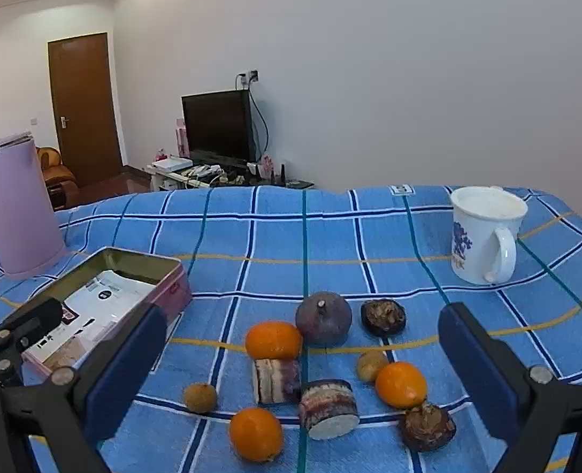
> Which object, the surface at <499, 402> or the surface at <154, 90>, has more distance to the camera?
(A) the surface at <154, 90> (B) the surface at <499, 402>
(A) the surface at <154, 90>
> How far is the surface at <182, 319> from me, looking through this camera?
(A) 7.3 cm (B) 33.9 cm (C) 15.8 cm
(B) 33.9 cm
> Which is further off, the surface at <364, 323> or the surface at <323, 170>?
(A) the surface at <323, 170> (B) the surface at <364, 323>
(A) the surface at <323, 170>
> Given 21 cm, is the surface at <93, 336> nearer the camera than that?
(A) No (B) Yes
(A) No
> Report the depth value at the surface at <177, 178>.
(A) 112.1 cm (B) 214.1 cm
(B) 214.1 cm
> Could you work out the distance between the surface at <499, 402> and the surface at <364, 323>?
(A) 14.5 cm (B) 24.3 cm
(B) 24.3 cm
